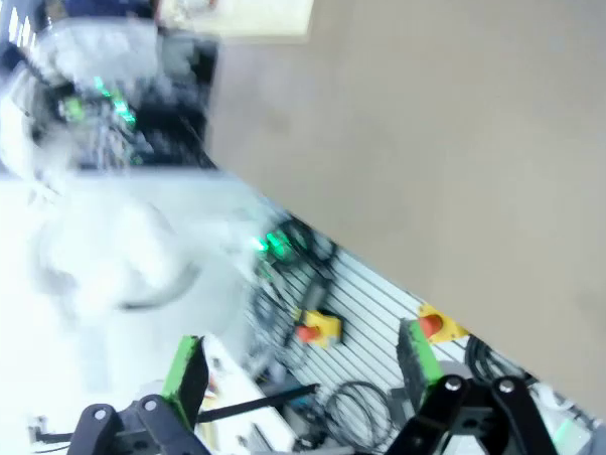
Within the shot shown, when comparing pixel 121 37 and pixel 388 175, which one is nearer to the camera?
pixel 388 175

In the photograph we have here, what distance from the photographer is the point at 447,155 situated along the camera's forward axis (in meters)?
0.45

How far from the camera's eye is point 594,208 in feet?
1.00

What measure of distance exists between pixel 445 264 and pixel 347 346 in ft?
1.41

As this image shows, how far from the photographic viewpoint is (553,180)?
34.3cm

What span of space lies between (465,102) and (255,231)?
66.1 centimetres

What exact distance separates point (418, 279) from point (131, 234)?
0.62 m

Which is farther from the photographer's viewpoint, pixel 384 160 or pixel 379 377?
pixel 379 377

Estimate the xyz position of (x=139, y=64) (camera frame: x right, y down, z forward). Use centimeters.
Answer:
(-81.0, -80.8, 154.4)

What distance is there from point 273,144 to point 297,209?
0.16m

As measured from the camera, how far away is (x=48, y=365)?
1.68 metres

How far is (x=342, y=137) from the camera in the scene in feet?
1.98

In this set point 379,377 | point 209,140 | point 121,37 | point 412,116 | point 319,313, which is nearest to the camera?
point 412,116

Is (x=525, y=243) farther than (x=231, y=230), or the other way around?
(x=231, y=230)

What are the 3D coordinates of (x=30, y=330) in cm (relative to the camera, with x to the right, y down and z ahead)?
(-151.2, 55.9, 154.4)

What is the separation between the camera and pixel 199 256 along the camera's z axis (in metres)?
0.87

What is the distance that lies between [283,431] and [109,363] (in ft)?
5.33

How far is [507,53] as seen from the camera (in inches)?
14.27

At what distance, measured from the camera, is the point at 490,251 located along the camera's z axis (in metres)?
0.41

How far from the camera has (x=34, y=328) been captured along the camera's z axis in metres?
1.56

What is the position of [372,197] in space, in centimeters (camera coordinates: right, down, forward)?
(11.1, -4.7, 56.4)

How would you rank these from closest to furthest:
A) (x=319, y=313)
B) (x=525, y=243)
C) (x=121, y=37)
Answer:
(x=525, y=243), (x=319, y=313), (x=121, y=37)

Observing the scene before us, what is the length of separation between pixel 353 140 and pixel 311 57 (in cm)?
20.4
